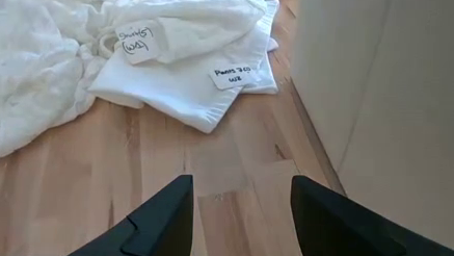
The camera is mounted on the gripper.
true width of the printed tag seen at column 136, row 35:
3.5 centimeters
range the white garment seen at column 18, row 74 to the printed tag seen at column 136, row 35:
11.9 centimeters
